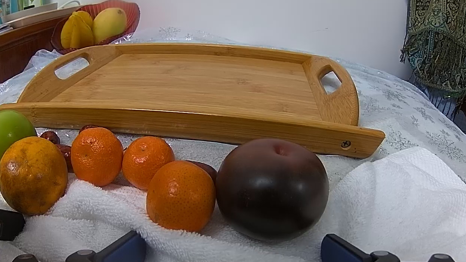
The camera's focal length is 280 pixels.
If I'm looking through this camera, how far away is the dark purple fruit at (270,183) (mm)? Depth: 135 millimetres.
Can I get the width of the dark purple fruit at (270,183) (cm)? 6.0 centimetres wide.
